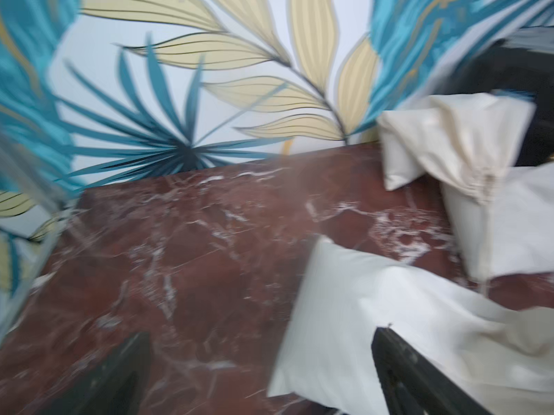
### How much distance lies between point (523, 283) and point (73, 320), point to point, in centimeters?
Straight line: 61.7cm.

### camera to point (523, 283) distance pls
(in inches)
13.2in from the camera.

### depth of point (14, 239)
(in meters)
It's 0.395m away.

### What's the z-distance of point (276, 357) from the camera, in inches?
Roughly 10.9in from the viewpoint.

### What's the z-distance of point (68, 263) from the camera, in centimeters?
Point (68, 263) sits about 36.3cm away.

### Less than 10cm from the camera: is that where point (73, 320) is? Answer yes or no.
No

